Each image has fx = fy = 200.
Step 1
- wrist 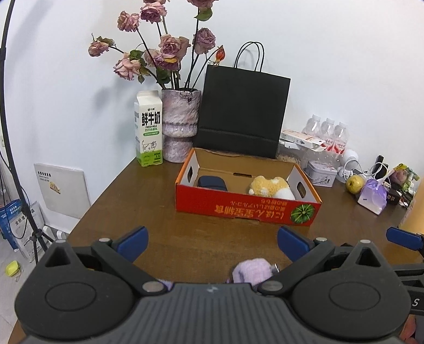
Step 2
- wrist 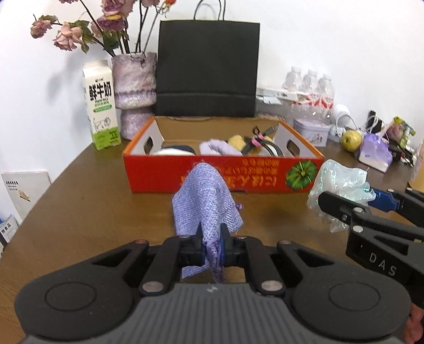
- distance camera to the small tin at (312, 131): 52.1 cm
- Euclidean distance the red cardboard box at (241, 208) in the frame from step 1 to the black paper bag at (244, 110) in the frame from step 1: 30.4 cm
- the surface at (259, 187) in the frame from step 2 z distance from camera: 32.4 cm
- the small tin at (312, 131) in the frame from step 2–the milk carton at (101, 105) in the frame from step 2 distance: 56.8 cm
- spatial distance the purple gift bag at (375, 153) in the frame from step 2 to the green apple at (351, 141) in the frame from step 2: 9.0 cm
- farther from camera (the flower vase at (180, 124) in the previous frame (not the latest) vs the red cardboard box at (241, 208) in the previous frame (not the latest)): the flower vase
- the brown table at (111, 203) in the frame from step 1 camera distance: 43.4 cm
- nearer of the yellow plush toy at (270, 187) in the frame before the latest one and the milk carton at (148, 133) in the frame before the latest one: the yellow plush toy
